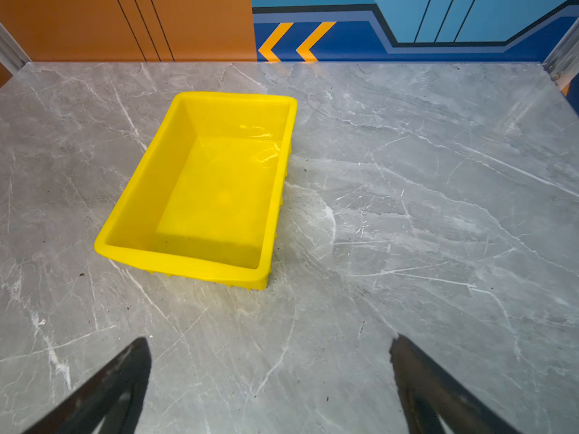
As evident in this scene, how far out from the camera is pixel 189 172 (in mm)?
362

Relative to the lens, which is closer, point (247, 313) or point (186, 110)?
point (247, 313)

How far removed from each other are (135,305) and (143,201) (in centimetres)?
11.5

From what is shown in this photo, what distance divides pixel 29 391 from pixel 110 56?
64.4cm

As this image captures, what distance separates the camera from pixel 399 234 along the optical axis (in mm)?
319

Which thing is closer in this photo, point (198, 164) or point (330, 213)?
point (330, 213)

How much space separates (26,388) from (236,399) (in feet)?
0.73

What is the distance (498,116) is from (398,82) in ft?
0.54

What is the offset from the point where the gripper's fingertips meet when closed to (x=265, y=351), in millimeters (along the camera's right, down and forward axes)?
(-18, 84, 162)

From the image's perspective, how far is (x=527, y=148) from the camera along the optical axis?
38.3 centimetres

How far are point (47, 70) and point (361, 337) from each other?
0.82 metres

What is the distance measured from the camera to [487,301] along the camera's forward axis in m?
0.28

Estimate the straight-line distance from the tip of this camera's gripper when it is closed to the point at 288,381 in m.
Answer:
0.18

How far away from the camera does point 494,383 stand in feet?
0.81

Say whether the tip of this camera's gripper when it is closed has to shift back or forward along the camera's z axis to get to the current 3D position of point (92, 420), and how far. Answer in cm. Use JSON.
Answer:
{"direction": "back", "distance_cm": 3.2}

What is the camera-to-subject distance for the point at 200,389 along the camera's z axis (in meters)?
0.24

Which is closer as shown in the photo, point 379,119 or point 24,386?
point 24,386

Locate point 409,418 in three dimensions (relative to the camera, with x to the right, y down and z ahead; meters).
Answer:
(0.040, 0.064, 0.088)

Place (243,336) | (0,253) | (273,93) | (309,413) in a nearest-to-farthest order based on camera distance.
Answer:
(309,413), (243,336), (0,253), (273,93)

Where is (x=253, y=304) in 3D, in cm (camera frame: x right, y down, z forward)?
(-4.2, 9.3, 27.9)

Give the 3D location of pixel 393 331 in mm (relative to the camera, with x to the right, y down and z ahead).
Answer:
(107, 112, 267)

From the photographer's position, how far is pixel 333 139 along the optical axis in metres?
0.40

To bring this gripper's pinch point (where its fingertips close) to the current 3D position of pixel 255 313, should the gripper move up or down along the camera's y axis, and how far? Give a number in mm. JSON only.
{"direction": "down", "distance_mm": 53}

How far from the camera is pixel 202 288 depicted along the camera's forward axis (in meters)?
0.29

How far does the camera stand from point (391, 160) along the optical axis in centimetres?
37.6

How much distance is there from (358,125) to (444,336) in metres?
0.30

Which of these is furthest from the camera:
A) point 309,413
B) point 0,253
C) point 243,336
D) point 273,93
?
point 273,93
